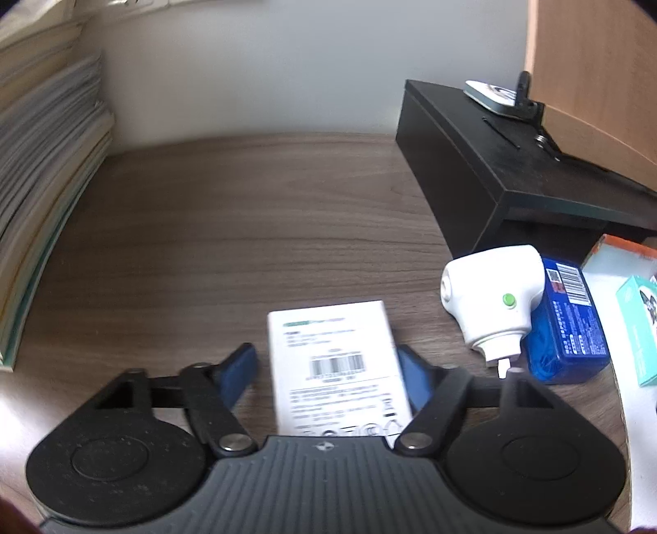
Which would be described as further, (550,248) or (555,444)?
(550,248)

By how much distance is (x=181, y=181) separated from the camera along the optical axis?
0.838 ft

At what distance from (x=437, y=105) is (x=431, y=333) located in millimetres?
184

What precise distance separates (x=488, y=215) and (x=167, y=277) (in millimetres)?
214

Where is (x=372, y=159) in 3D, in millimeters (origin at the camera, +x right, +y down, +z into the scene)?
(47, -122, 291)

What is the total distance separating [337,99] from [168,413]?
1.094 ft

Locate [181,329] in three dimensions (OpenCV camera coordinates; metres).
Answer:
(-0.088, 0.030, 0.170)

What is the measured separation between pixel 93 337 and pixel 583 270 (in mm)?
404

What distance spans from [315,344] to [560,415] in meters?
0.11

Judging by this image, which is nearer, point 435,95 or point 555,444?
point 555,444

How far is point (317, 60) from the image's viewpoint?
261mm

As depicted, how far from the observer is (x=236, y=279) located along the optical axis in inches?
7.62

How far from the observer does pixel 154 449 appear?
0.168ft

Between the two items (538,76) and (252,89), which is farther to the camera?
(252,89)

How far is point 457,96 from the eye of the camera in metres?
0.24

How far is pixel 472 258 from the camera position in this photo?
0.524 ft

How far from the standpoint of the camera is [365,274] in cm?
20.2

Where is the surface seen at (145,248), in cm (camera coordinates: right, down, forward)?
(-13.9, -2.5, 20.5)

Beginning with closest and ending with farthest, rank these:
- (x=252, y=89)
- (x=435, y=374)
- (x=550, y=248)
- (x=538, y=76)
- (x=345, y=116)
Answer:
(x=435, y=374) < (x=538, y=76) < (x=550, y=248) < (x=252, y=89) < (x=345, y=116)

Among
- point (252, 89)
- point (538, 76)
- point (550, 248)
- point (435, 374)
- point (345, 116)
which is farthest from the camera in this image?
point (345, 116)

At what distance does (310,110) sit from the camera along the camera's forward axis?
30.9 cm

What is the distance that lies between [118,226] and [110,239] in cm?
1.5

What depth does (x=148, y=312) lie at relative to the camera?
174 mm
